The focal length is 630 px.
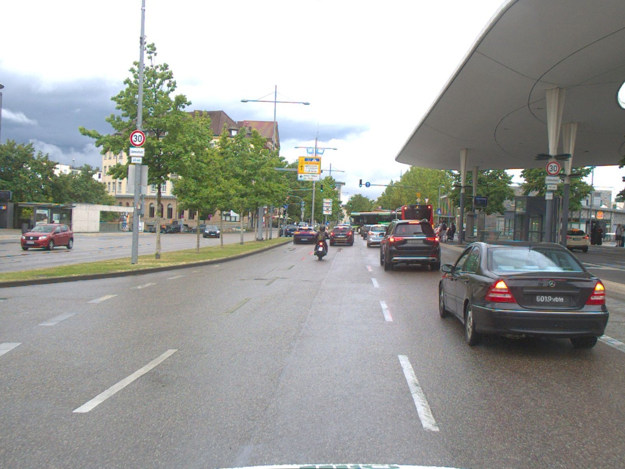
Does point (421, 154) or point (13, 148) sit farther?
point (13, 148)

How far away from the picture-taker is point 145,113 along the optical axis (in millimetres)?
25199

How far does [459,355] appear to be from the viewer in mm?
8096

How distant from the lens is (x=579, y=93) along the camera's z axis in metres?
28.6

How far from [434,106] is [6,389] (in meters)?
31.7

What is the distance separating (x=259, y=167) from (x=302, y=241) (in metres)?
8.61

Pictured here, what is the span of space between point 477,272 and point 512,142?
37.8 m

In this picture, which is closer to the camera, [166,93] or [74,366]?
[74,366]

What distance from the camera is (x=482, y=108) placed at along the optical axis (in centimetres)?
3294

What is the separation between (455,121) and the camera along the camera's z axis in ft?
124

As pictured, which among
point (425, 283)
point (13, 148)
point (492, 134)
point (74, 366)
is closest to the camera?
point (74, 366)

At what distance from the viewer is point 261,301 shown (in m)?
13.8

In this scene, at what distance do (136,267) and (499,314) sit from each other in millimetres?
16795

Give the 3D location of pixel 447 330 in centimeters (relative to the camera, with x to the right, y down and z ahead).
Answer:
(215, 146, 1006)

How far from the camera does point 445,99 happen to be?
3283 centimetres

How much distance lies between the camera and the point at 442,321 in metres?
11.1

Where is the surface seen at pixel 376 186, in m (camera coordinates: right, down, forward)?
(7.35, -5.27, 72.24)

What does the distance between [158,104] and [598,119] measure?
24.0 meters

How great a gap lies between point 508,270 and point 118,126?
21074 millimetres

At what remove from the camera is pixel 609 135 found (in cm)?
3889

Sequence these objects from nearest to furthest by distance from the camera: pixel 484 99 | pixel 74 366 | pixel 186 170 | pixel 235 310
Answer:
pixel 74 366
pixel 235 310
pixel 186 170
pixel 484 99

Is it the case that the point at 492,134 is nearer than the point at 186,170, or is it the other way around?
the point at 186,170

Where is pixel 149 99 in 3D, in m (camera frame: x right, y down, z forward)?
(-6.56, -5.16, 25.30)
